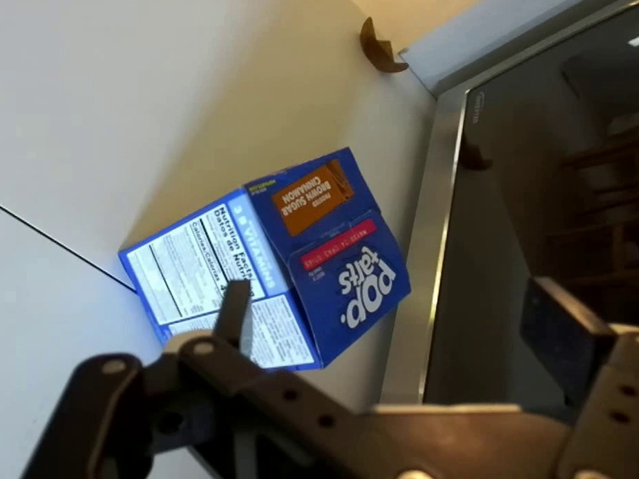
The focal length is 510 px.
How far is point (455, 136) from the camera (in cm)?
54.5
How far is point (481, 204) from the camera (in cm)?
46.3
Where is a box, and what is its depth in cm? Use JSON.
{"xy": [293, 235], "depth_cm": 24.7}
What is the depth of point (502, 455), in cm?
8.5
